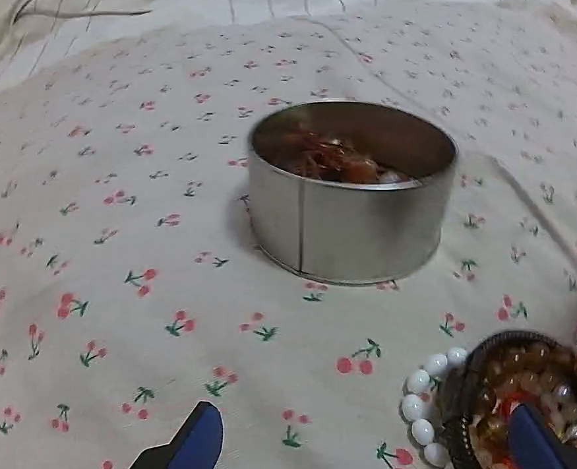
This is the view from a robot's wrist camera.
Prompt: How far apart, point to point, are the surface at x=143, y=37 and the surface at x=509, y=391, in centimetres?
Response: 52.1 centimetres.

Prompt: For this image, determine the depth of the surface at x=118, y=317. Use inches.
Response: 6.3 inches.

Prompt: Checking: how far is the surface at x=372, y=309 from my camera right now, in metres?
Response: 0.164 metres.

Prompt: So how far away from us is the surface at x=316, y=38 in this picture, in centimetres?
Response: 39.3 centimetres.

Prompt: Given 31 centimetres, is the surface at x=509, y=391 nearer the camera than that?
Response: Yes.

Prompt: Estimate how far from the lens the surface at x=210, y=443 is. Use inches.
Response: 3.9 inches.

